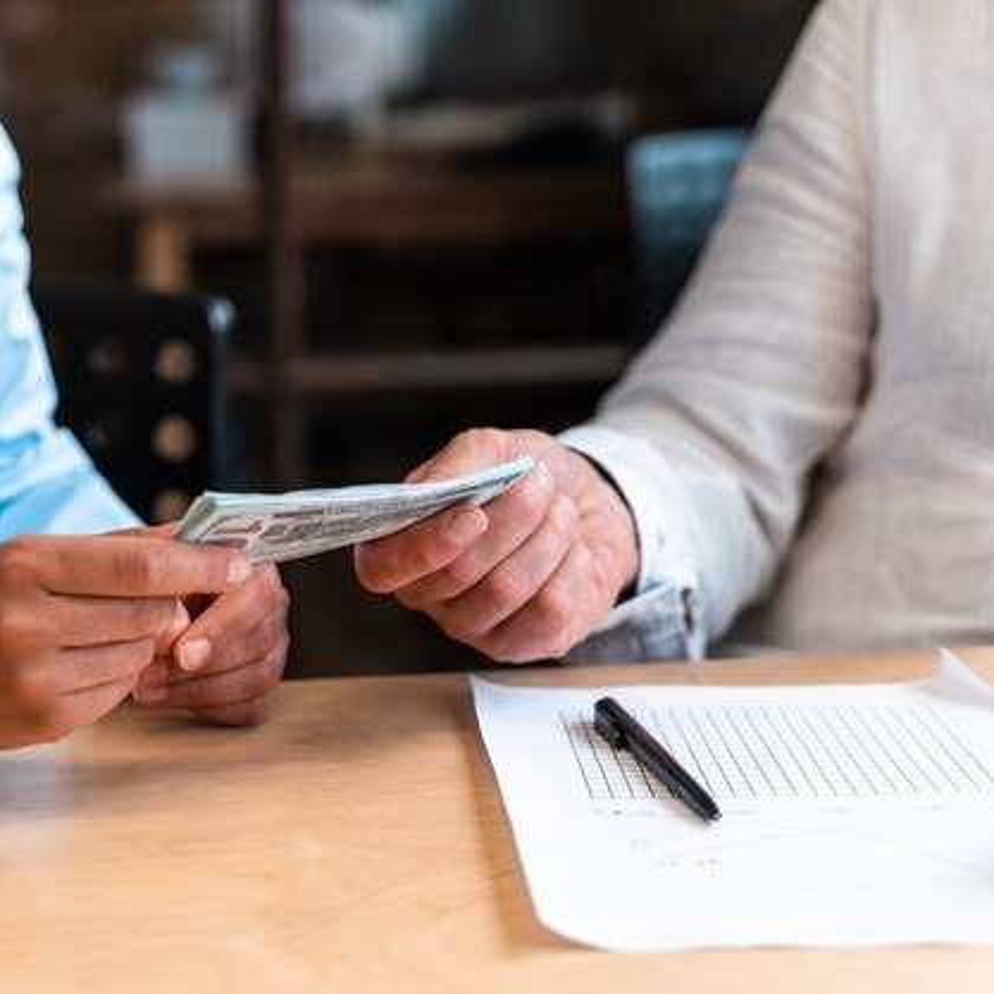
Input: Camera distance of the point at column 661, row 272?
A: 35 cm
B: 64 cm
C: 217 cm
D: 118 cm
Output: C
Input: Determine the distance from the black pen at column 654, row 756 to the chair backrest at column 141, row 387.
A: 41 cm
B: 68 cm
Output: B
Input: how far past the folded money at column 334, row 513 is the chair backrest at column 141, row 387, depth-wise
A: 184 cm
B: 109 cm
C: 65 cm
D: 38 cm
Output: C
